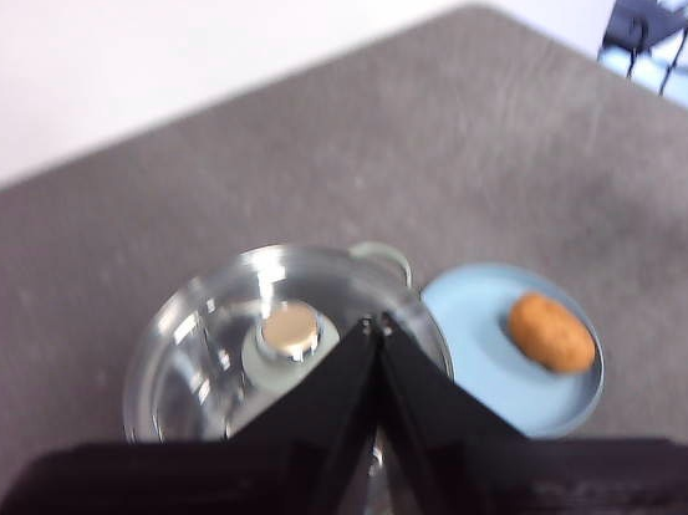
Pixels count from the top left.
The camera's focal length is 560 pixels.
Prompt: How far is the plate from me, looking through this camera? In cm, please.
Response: That's 64 centimeters.

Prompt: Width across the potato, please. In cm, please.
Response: I'd say 7 centimeters.

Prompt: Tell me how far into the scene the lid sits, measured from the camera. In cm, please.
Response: Estimated at 48 centimeters.

